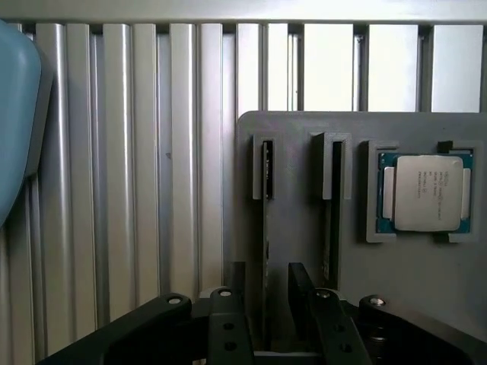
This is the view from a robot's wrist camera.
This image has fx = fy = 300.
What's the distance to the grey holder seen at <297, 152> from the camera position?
I'd say 17.9cm.
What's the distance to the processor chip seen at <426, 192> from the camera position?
I'd say 16.5cm.
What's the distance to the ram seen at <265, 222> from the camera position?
I'd say 16.1cm.
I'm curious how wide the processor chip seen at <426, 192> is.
My estimate is 3.9cm.
